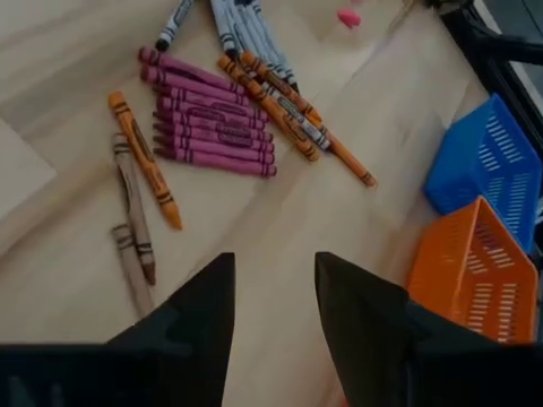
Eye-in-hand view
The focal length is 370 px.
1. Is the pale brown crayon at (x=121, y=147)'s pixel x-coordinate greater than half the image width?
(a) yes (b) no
b
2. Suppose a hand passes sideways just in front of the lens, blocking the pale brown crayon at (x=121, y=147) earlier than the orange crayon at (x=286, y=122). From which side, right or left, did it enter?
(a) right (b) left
b
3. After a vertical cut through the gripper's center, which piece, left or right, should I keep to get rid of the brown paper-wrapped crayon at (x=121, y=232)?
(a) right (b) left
a
